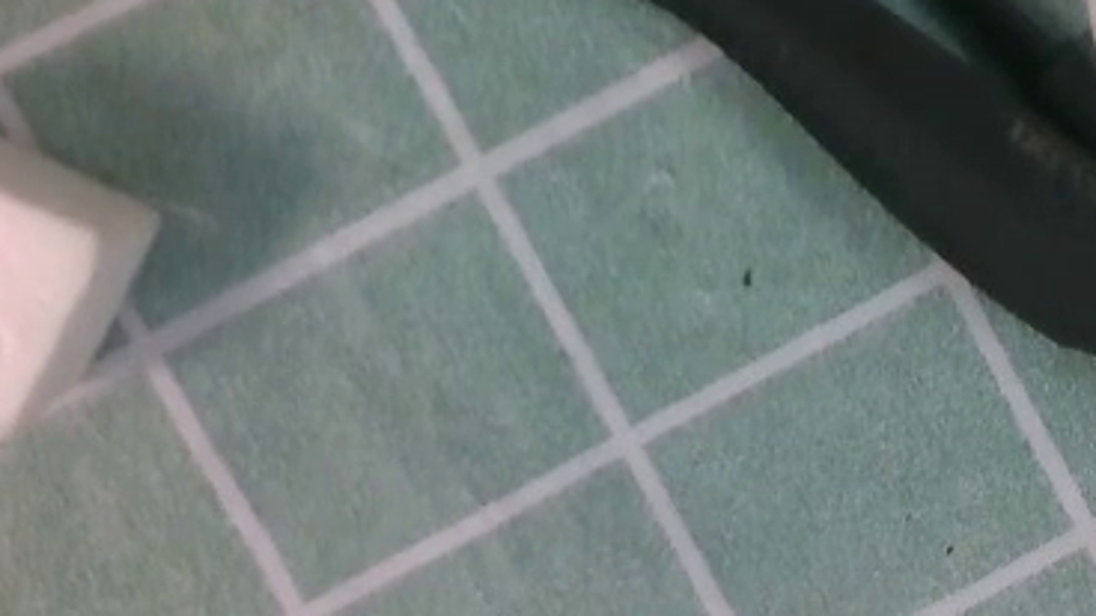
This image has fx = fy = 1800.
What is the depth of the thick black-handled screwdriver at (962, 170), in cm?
22.0
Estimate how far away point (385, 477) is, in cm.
23.5
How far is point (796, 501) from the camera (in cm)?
23.7
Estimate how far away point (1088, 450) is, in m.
0.24
